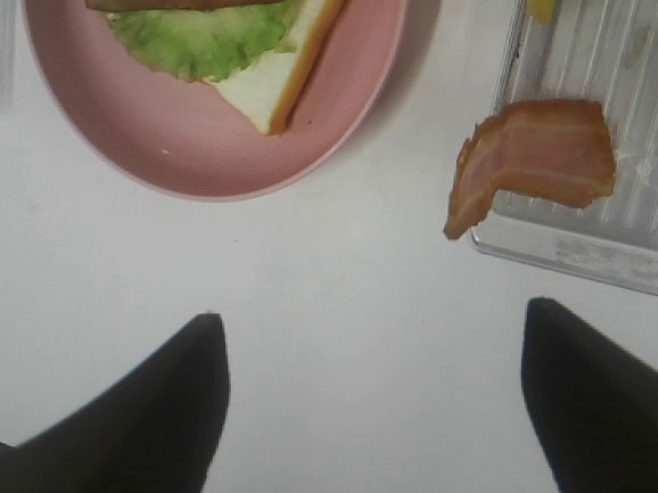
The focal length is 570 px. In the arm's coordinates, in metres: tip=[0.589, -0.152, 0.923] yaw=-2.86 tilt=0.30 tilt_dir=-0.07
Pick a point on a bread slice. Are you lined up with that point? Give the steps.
Bread slice: pixel (264, 89)
Spot straight below the gripper: (455, 171)
Offset right in the image ~ -0.093 m
Offset up in the image ~ 0.041 m
Image right, in the arm's axes = (cos(yaw), sin(yaw)) = (cos(-2.86), sin(-2.86)) = (-0.961, -0.278)
Image up, in the arm's axes = (-sin(yaw), cos(yaw)) = (0.278, -0.961)
Move = offset right * image right + offset up * image up = -0.093 * (-0.961, -0.278) + 0.041 * (0.278, -0.961) = (0.101, -0.014) m
Goal = tip + move = (0.589, -0.152) + (0.101, -0.014) = (0.690, -0.166) m
Distance to move = sqrt(0.101**2 + (-0.014)**2) = 0.102 m
Lined up (within 0.02 m)? 0.102 >= 0.02, so no
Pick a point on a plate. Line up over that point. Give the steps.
Plate: pixel (167, 131)
Spot straight below the gripper: (455, 171)
Offset right in the image ~ -0.159 m
Offset up in the image ~ 0.014 m
Image right, in the arm's axes = (cos(yaw), sin(yaw)) = (cos(-2.86), sin(-2.86)) = (-0.961, -0.278)
Image up, in the arm's axes = (-sin(yaw), cos(yaw)) = (0.278, -0.961)
Move = offset right * image right + offset up * image up = -0.159 * (-0.961, -0.278) + 0.014 * (0.278, -0.961) = (0.157, 0.031) m
Goal = tip + move = (0.589, -0.152) + (0.157, 0.031) = (0.746, -0.121) m
Distance to move = sqrt(0.157**2 + 0.031**2) = 0.160 m
Lined up already (within 0.02 m)? 0.160 >= 0.02, so no
